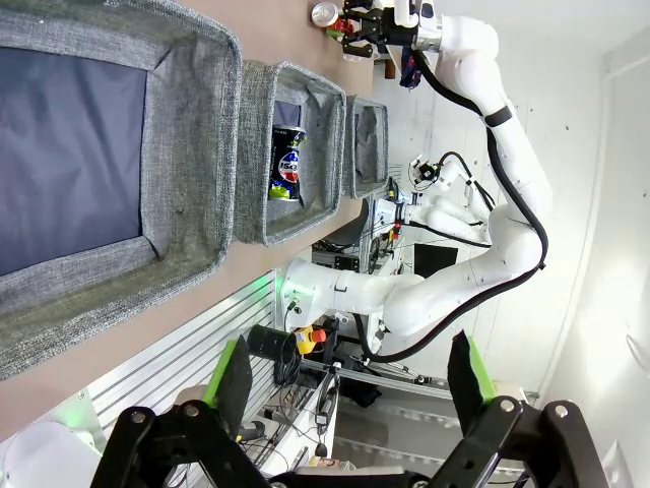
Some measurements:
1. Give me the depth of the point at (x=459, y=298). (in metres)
0.814m
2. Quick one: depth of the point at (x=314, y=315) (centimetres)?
101.9cm
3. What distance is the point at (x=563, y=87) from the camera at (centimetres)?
274.5cm
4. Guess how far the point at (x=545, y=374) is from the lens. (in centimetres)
344.6cm
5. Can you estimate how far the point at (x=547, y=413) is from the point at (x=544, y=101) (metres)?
3.695m
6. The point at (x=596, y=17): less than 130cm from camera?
No
